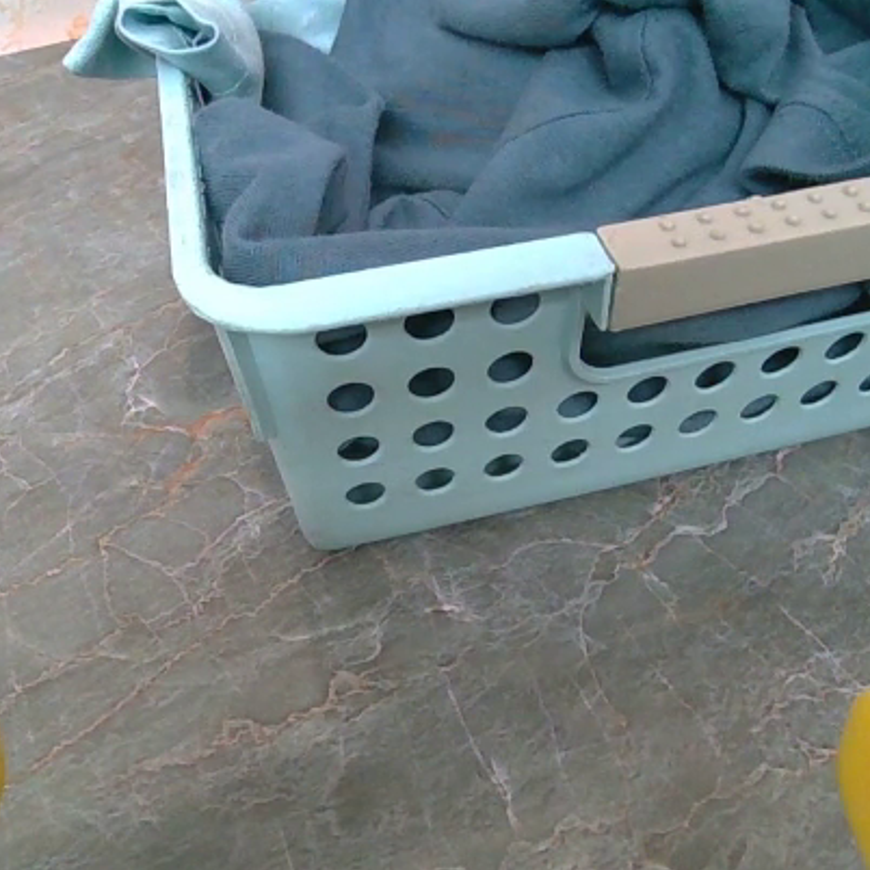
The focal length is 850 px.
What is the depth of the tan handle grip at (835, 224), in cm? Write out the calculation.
Real size ~ 1.6 cm
Edges: (828, 185), (847, 283)
Size in pixels = sqrt((847 - 828)**2 + (283 - 185)**2) = 100 px
Depth = focal length * real size / size in pixels = 850 * 1.6 / 100 = 13.6 cm
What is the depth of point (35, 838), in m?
0.156
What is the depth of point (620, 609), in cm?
18.1
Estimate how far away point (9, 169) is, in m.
0.313
